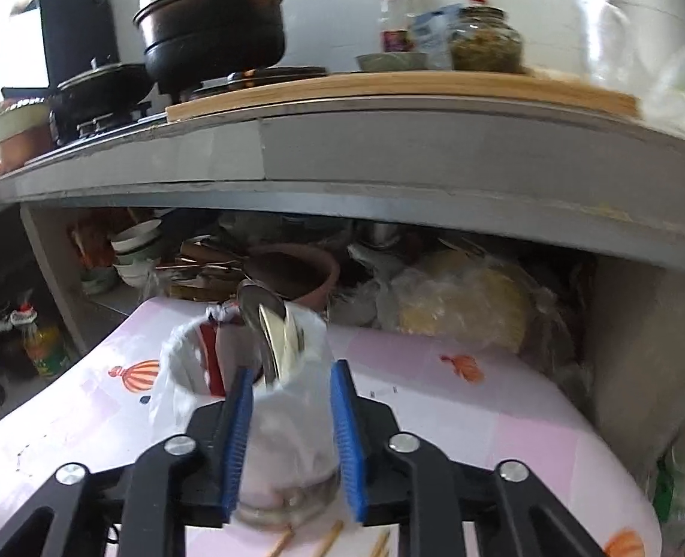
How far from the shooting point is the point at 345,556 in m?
0.23

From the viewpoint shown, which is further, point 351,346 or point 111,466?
point 351,346

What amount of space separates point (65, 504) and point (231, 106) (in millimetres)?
332

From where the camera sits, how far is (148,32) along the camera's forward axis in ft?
1.51

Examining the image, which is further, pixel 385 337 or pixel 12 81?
pixel 12 81

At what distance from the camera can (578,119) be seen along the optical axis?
0.619 ft

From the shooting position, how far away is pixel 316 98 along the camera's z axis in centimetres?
27.1

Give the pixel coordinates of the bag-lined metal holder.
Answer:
(251,430)

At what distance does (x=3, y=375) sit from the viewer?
1026 millimetres

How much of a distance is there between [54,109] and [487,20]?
1097 mm

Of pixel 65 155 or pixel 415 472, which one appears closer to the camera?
pixel 415 472

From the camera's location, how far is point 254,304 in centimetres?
24.5

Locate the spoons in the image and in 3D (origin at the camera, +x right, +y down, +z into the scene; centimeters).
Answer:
(278, 334), at (-3.8, 3.3, 21.6)

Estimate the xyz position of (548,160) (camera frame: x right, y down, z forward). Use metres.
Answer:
(0.141, -0.078, 0.212)

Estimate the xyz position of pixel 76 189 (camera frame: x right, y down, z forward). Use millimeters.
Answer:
(-430, -152, 477)

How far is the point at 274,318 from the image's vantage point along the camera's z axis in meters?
0.23

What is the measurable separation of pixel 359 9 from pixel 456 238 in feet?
1.85

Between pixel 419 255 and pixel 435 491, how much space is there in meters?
0.65

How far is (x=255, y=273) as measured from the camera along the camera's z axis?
0.67 meters
